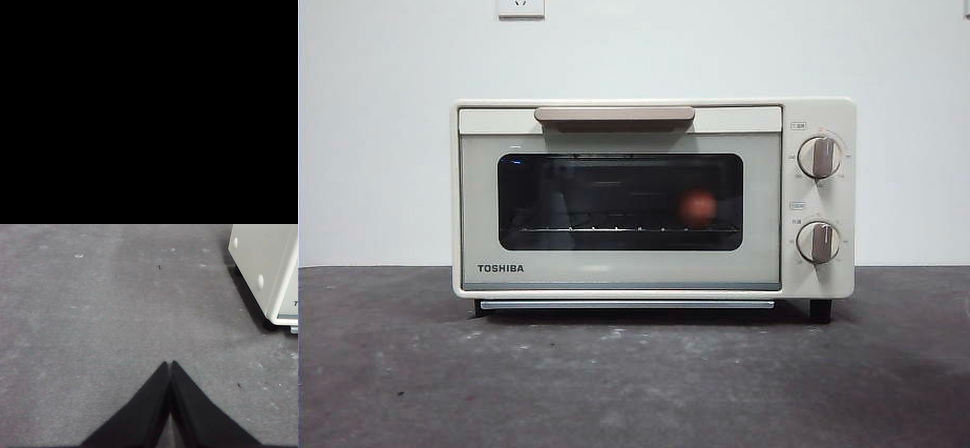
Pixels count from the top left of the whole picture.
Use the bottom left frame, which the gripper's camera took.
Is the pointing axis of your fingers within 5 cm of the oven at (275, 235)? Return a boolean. false
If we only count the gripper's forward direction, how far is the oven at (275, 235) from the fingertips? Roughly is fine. around 8 in
